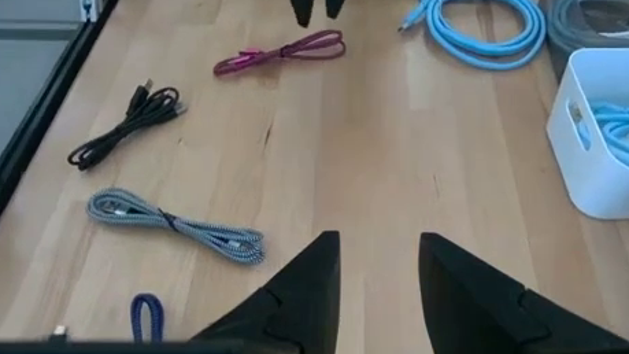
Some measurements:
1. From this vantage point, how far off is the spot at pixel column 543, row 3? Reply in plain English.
Looking through the camera, the spot at pixel column 543, row 3 is about 529 mm away.
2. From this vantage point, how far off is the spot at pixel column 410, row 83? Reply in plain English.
Looking through the camera, the spot at pixel column 410, row 83 is about 486 mm away.
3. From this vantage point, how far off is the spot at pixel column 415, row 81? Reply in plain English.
Looking through the camera, the spot at pixel column 415, row 81 is about 487 mm away.
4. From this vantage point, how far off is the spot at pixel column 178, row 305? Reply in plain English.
Looking through the camera, the spot at pixel column 178, row 305 is about 358 mm away.
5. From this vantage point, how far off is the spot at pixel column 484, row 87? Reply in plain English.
Looking through the camera, the spot at pixel column 484, row 87 is about 476 mm away.
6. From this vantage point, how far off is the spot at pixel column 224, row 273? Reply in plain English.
Looking through the camera, the spot at pixel column 224, row 273 is about 371 mm away.
